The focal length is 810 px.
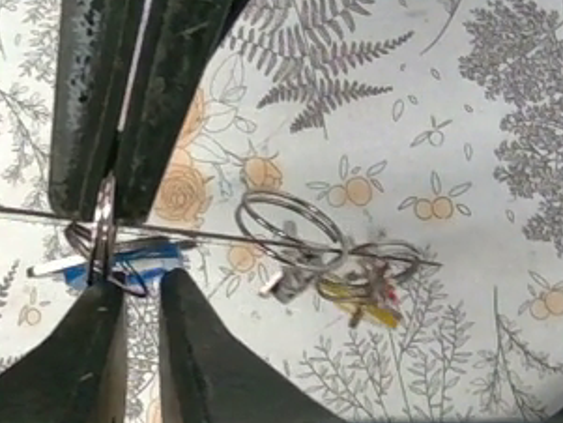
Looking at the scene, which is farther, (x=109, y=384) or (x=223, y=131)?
(x=223, y=131)

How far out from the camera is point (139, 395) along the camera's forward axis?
1.202 feet

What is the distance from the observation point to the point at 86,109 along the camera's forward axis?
0.106 m

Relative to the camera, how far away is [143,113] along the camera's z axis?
0.354 ft

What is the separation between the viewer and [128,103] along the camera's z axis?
0.111 metres

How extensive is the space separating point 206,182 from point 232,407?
0.298 meters

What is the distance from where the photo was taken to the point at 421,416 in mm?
364

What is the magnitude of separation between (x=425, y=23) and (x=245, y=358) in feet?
1.021

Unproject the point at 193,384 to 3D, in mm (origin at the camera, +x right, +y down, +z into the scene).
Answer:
(-10, 20, 92)

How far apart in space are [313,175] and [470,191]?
0.069m

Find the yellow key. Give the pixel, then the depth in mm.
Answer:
(369, 300), 370 mm

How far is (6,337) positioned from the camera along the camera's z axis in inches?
14.62

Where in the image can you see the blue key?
(141, 261)

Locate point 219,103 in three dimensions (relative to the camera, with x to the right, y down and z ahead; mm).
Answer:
(-30, -51, 383)

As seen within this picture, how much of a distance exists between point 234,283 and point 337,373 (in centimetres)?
6.0

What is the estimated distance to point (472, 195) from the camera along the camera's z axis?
0.375m

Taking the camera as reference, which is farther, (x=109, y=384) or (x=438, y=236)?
(x=438, y=236)

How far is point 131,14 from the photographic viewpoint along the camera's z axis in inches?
3.97
